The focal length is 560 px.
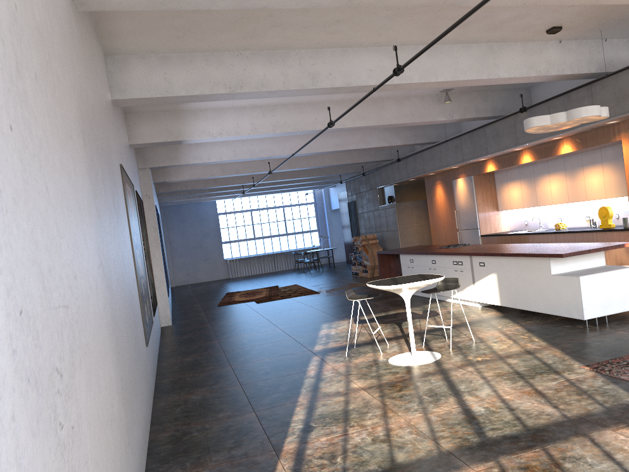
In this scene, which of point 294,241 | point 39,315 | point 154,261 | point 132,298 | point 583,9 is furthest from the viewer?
point 294,241

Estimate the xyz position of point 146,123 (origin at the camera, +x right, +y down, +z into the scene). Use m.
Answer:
(-2.81, -1.88, 9.54)

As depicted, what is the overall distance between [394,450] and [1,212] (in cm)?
329

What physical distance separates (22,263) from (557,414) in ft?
13.0

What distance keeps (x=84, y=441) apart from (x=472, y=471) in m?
2.43

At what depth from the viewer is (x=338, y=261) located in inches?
1046

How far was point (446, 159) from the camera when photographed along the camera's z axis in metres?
13.0

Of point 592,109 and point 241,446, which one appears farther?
point 592,109

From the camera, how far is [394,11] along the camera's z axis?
20.7 feet

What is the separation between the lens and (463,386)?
5253mm

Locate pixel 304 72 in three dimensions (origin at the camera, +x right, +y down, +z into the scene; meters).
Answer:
(-0.12, -2.09, 7.22)

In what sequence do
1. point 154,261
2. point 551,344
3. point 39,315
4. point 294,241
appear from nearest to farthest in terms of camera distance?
point 39,315, point 551,344, point 154,261, point 294,241

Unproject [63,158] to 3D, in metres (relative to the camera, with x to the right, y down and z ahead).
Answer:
(-1.16, -0.36, 2.65)

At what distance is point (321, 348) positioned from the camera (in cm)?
785

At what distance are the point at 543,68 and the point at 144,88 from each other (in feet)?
18.3

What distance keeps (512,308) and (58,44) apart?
771 cm

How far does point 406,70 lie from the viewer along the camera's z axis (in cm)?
757

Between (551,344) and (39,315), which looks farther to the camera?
(551,344)

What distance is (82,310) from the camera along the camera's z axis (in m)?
2.56

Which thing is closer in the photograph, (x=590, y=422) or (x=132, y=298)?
(x=590, y=422)

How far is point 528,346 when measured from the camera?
20.9 ft

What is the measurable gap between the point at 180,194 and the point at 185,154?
755 centimetres

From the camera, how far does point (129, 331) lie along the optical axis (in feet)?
15.5
